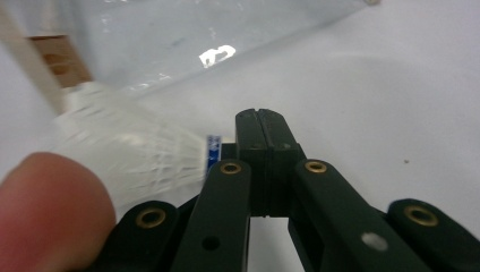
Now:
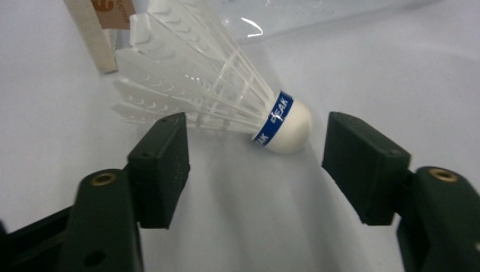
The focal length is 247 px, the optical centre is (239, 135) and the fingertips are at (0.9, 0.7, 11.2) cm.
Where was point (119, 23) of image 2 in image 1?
[76, 81]
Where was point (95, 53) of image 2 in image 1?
[58, 109]
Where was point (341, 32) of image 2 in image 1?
[271, 53]
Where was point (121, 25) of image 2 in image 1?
[78, 83]
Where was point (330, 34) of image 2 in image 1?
[262, 57]
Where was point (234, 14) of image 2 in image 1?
[179, 56]
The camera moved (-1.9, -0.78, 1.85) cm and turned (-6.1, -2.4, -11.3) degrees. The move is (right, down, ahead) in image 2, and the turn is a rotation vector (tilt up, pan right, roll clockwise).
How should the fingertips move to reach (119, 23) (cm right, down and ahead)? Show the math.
Same point in image 1: (76, 81)
Lens distortion: small
With the camera's turn undone = (76, 81) rotated by (6.1, 2.4, 11.3) degrees = (101, 24)
Disparity in x = 101 - 119 = -18 px
Pixels from centre = 101 - 239 = -138 px
Depth = (focal length × move right - pixels from centre × move ahead) / disparity = (247 × (-1.9) - (-138) × 1.85) / (-18) = (-469.3 - (-255.3)) / (-18) = -214 / (-18) = 11.9 cm
Right of the camera = (x - centre x) × depth / focal length = (119 - 239) × 11.9 / 247 = -5.8 cm
Down from the camera = (y - centre y) × depth / focal length = (23 - 135) × 11.9 / 247 = -5.4 cm
From the fingertips = (right, down, depth) - fingertips = (-5.8, -5.4, 11.9) - (0.9, 0.7, 11.2) = (-6.7, -6.1, 0.7) cm
Between the fingers? no
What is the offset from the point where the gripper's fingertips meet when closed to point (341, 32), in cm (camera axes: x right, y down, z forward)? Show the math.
Same point in image 1: (271, 53)
Lens distortion: small
With the camera's turn undone = (271, 53) rotated by (6.1, 2.4, 11.3) degrees = (302, 31)
Disparity in x = 302 - 341 = -39 px
Pixels from centre = 302 - 239 = 63 px
Depth = (focal length × move right - pixels from centre × move ahead) / disparity = (247 × (-1.9) - 63 × 1.85) / (-39) = (-469.3 - 116.55) / (-39) = -585.85 / (-39) = 15.0 cm
Right of the camera = (x - centre x) × depth / focal length = (341 - 239) × 15.0 / 247 = 6.2 cm
Down from the camera = (y - centre y) × depth / focal length = (32 - 135) × 15.0 / 247 = -6.3 cm
From the fingertips = (right, down, depth) - fingertips = (6.2, -6.3, 15.0) - (0.9, 0.7, 11.2) = (5.3, -7.0, 3.8) cm
Between the fingers? no
